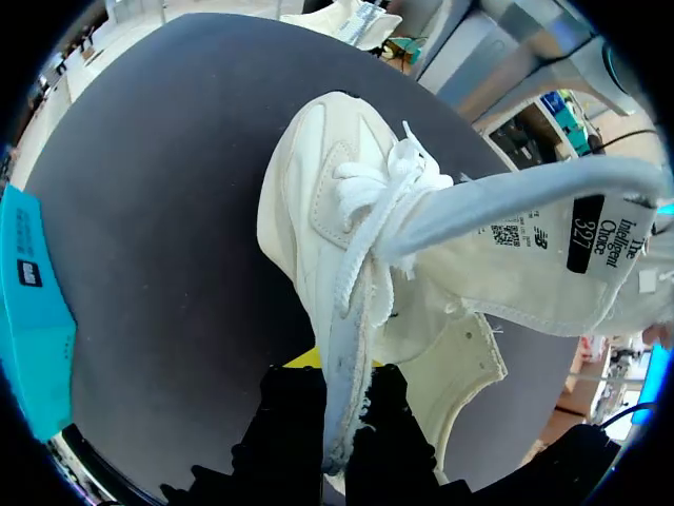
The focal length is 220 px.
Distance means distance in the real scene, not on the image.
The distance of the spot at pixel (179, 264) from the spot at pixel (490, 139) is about 77.5 inches.
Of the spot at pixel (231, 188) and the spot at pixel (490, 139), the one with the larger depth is the spot at pixel (490, 139).
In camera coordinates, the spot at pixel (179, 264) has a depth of 7.2 inches.
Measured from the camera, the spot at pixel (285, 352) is 7.6 inches away.
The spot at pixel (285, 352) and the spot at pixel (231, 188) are 6.8 inches apart.
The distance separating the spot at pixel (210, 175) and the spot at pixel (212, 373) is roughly 8.1 inches.
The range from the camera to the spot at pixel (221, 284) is 7.5 inches.
